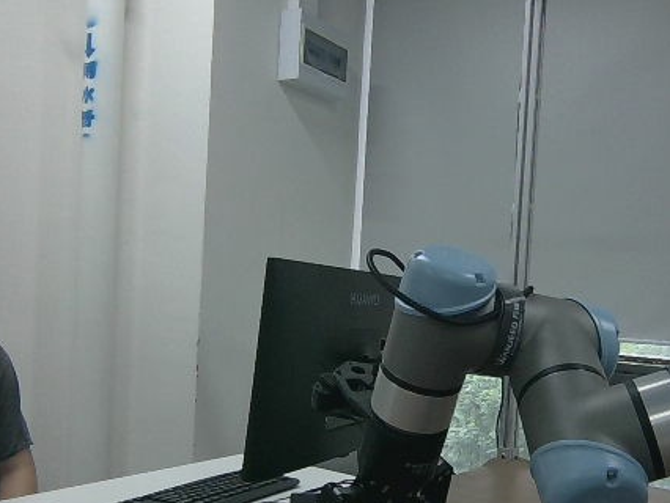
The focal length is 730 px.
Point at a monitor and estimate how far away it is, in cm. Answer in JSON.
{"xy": [327, 315], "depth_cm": 114.8}
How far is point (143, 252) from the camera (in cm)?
246.8
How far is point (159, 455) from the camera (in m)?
2.462
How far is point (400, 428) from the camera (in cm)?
61.8
